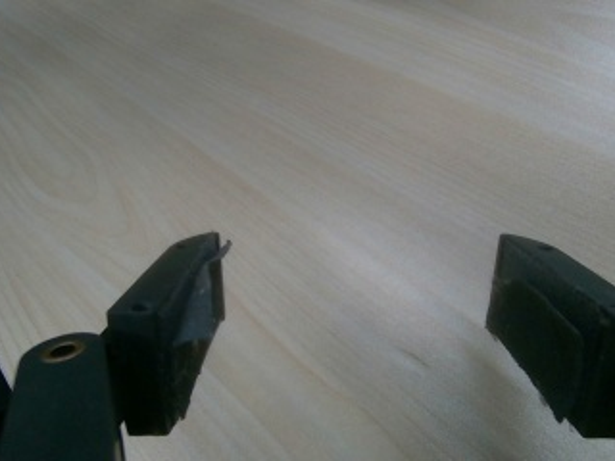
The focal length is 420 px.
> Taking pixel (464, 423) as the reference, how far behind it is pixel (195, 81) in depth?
By about 10.5 centimetres.
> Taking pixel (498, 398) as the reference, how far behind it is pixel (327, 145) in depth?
By about 6.1 centimetres.
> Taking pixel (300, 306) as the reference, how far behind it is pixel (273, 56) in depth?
By about 7.2 centimetres.
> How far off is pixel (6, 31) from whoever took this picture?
Approximately 29.6 centimetres.
